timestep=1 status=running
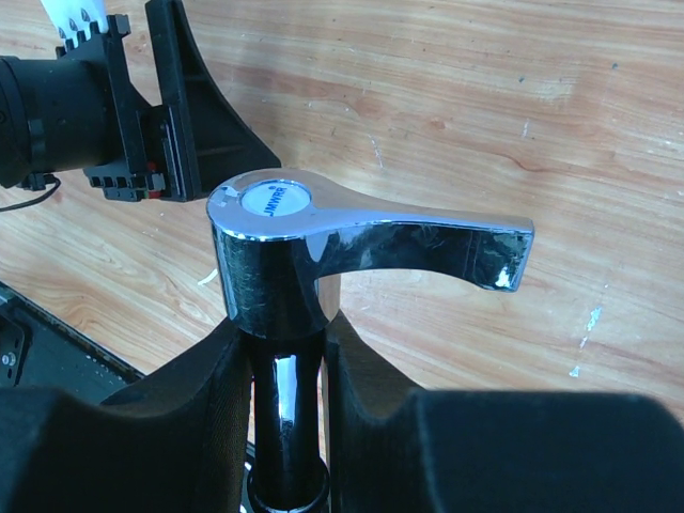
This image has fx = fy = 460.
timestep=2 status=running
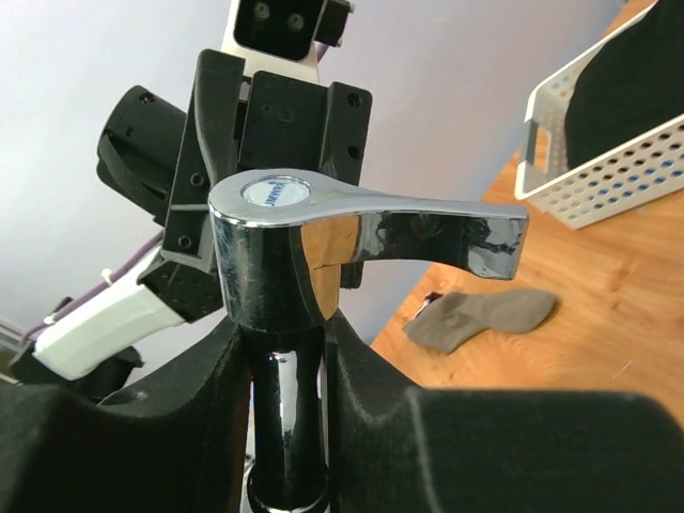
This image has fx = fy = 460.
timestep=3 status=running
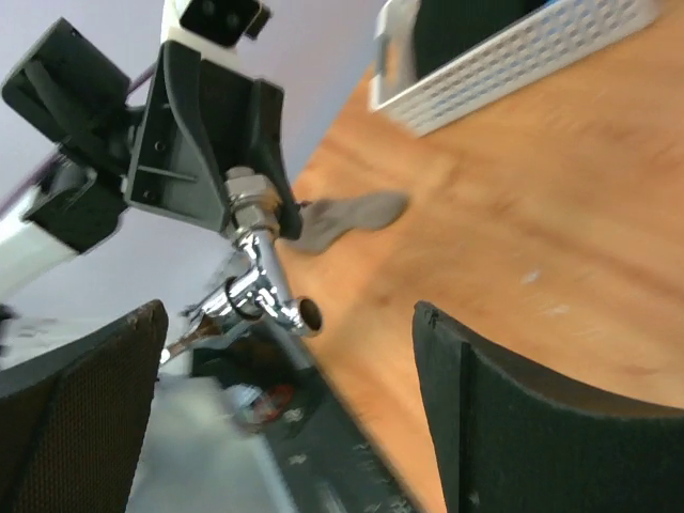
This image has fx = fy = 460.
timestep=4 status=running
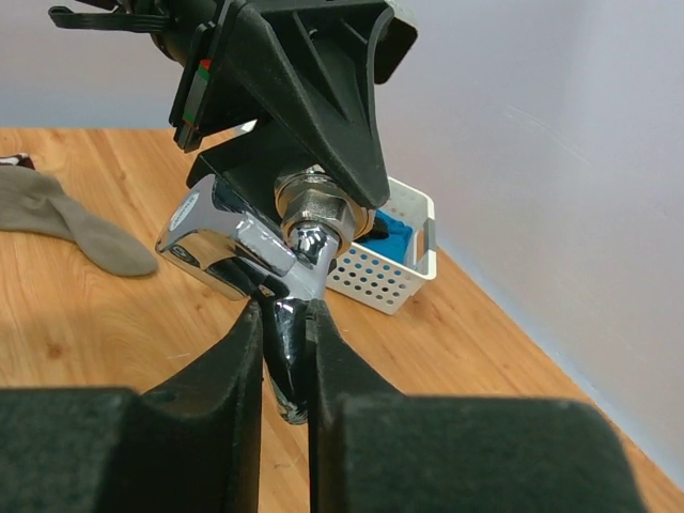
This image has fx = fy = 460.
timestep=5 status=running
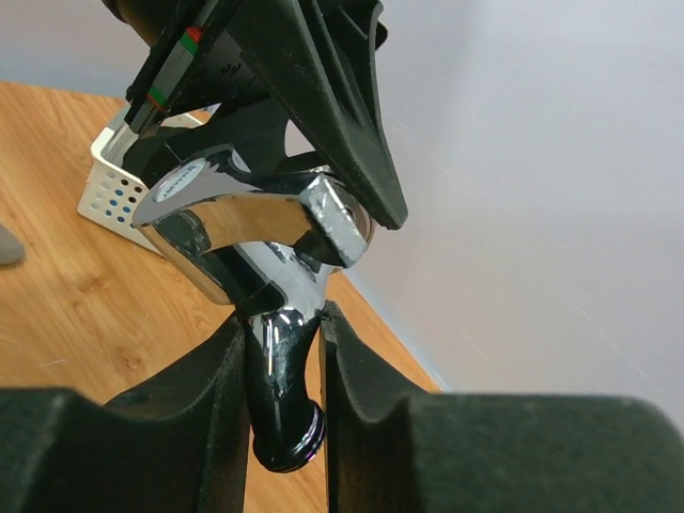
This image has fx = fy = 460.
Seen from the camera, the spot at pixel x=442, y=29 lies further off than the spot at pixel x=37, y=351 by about 13 in.
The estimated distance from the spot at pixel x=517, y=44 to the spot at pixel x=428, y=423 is 28 in.
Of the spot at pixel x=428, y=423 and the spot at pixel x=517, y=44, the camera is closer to the spot at pixel x=428, y=423.
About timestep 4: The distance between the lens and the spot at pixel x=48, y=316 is 16 in.
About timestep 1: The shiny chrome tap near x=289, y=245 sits 4 in from the camera.
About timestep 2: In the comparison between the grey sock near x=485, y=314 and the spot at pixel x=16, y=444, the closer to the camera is the spot at pixel x=16, y=444.
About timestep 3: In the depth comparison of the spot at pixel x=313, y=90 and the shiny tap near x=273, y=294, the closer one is the shiny tap near x=273, y=294.
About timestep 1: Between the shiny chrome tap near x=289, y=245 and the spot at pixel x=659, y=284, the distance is 9 in.
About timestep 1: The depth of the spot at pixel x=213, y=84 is 10 in.
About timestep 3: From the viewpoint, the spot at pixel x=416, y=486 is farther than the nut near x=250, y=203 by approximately 8 in.
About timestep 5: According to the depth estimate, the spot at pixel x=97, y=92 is 27 in from the camera.
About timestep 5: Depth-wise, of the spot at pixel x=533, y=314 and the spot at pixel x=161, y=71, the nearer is the spot at pixel x=161, y=71.
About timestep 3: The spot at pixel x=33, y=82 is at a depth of 12 in.
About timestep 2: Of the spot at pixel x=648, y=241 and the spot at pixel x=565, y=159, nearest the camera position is the spot at pixel x=648, y=241.
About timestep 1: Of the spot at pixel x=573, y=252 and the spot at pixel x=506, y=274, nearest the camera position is the spot at pixel x=506, y=274.
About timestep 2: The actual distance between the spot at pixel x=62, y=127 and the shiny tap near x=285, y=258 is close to 28 in.
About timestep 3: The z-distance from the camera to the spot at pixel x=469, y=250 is 19 in.
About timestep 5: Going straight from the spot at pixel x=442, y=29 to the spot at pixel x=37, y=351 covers 26 in.
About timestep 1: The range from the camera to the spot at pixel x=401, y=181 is 12 in.
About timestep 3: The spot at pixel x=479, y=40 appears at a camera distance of 21 in.
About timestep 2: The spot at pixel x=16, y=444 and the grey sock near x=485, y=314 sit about 23 in from each other.
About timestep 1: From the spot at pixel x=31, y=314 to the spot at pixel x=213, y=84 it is 14 in.
